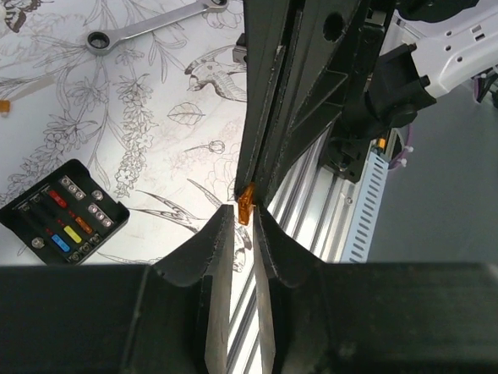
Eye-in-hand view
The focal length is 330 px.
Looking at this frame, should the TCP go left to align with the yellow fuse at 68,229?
yes
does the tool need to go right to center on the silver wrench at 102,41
no
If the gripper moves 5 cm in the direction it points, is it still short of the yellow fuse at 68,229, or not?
yes
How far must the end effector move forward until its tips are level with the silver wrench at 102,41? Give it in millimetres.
Close to 323 mm.
